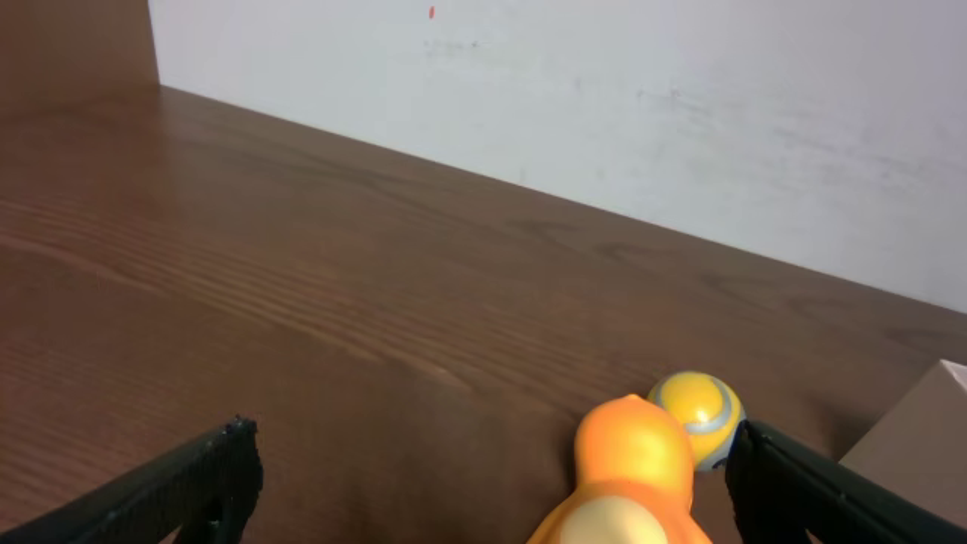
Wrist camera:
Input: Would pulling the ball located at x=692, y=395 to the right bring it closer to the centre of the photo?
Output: No
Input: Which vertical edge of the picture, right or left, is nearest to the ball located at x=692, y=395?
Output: Right
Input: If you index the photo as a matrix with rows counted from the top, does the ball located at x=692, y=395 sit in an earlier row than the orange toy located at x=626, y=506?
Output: Yes
